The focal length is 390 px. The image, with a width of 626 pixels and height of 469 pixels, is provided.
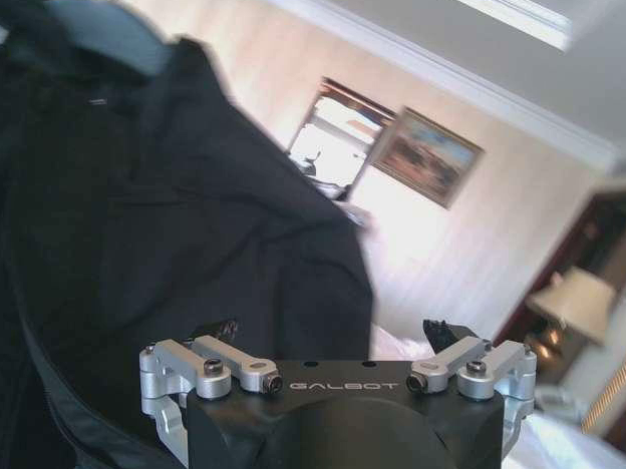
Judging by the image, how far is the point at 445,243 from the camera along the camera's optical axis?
3.631 m

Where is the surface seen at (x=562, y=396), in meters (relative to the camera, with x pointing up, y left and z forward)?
(-0.835, -1.283, 2.003)

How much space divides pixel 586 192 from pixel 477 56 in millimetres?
1531

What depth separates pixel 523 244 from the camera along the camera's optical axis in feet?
11.525

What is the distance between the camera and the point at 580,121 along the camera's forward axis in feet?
10.693

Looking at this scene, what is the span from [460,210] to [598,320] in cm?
165.6

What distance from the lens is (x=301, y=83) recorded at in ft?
12.405

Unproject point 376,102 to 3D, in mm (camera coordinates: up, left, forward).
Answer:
(1216, -586, 3614)

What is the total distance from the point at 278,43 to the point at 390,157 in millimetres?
1563

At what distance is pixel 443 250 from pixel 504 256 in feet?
1.736

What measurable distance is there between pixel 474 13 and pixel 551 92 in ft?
3.202

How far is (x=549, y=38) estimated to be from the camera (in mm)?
2494

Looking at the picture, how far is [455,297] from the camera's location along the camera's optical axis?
3638 millimetres

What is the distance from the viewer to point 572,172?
3.416 m

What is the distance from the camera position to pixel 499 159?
351.5 cm

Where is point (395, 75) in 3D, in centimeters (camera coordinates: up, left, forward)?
(147.4, -76.6, 363.1)

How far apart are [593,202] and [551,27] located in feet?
5.136

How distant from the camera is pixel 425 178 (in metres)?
3.623
